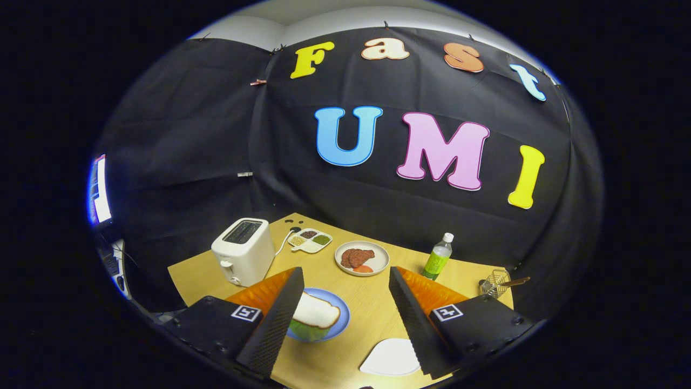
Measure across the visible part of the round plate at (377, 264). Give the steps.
Physical size ≈ 20.5 cm
Opposite edges: (334, 259), (390, 259)
Apparent size = 390 - 334 = 56 px
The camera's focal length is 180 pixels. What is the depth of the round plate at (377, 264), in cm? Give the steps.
Distance from the camera = focal length · physical size / apparent size = 180 · 20.5 / 56 = 65.9 cm
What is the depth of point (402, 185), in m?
0.702
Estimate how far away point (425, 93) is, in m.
0.524
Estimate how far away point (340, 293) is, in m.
0.459
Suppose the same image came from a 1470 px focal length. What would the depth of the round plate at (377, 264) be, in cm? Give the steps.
Distance from the camera = focal length · physical size / apparent size = 1470 · 20.5 / 56 = 538.1 cm
